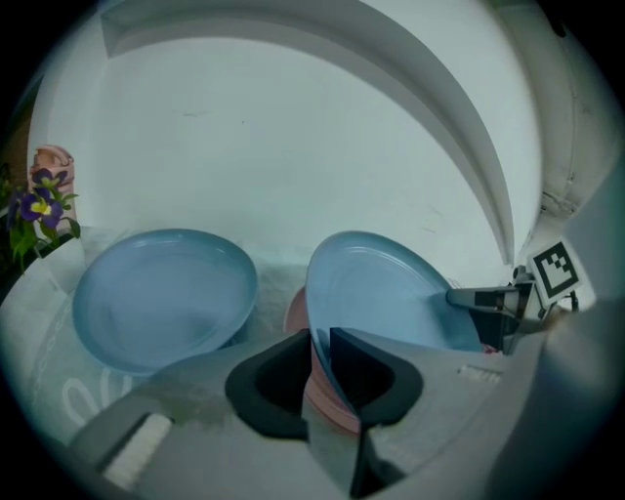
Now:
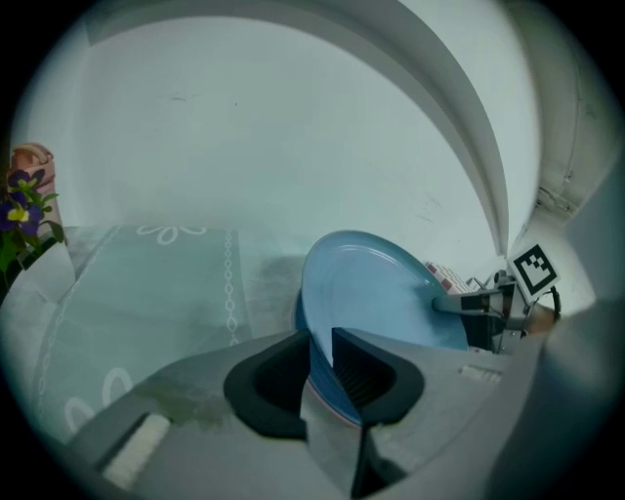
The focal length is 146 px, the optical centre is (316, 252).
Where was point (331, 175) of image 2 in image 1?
[333, 187]
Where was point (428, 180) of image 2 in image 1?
[429, 191]
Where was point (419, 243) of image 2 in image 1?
[422, 254]
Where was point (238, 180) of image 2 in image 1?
[245, 191]
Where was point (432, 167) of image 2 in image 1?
[433, 178]
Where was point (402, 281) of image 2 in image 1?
[398, 290]
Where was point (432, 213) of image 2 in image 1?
[434, 223]
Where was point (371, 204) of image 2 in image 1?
[373, 215]
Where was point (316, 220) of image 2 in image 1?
[319, 230]
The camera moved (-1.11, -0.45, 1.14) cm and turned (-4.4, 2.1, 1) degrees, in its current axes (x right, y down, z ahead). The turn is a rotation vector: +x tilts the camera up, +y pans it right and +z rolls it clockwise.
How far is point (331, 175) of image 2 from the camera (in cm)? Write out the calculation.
Match in image 1: (333, 187)
Lens distortion: small
Corrected for the turn = (333, 187) rotated by (4.4, -2.1, -1) degrees = (327, 173)
Shift in x = 327 - 331 = -4 px, too small to triangulate
Depth ~ 42.6 cm
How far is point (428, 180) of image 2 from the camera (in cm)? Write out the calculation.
Match in image 1: (429, 191)
Lens distortion: too large to triangulate
Depth ~ 51.3 cm
